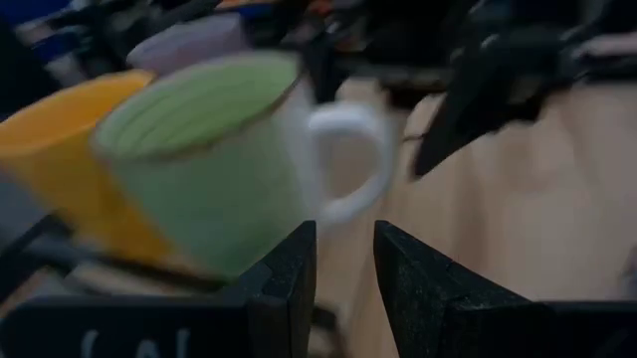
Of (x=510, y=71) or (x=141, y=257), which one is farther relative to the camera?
(x=141, y=257)

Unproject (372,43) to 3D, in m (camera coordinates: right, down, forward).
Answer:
(0.036, -0.096, 0.222)

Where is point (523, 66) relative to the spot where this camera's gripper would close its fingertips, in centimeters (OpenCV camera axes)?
(9.9, -8.2, 6.3)

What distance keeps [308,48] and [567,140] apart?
0.39 meters

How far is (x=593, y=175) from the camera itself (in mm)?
371

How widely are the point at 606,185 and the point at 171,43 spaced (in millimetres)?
456

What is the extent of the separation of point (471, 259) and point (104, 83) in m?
0.34

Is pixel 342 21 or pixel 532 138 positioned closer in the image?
pixel 342 21

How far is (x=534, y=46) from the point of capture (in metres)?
0.17

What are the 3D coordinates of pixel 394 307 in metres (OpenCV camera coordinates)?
(0.020, 0.033, 0.085)

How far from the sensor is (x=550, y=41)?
0.550 ft

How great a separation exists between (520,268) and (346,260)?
168 millimetres

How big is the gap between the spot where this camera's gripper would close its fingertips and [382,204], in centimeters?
30.3

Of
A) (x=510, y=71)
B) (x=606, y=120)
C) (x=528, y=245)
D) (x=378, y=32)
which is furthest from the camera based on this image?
(x=606, y=120)

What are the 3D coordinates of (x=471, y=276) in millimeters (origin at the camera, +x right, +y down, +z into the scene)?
(32, 20, 67)

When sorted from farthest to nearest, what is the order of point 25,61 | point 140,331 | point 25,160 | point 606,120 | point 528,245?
point 25,61, point 606,120, point 528,245, point 25,160, point 140,331

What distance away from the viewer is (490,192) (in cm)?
38.3

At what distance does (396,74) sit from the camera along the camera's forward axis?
221 mm

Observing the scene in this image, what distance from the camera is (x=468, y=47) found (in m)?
0.18

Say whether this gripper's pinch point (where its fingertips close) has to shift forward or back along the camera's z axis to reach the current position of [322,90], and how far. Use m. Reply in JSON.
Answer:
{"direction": "forward", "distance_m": 0.109}

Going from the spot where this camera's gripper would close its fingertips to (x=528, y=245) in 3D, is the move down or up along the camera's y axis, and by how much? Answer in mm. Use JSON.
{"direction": "down", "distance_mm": 44}

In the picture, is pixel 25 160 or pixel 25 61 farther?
pixel 25 61

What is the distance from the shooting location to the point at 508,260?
313 mm

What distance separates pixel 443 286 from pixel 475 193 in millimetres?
364

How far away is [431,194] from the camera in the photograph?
15.82 inches

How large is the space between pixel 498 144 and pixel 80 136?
18.43 inches

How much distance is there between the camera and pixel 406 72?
217 mm
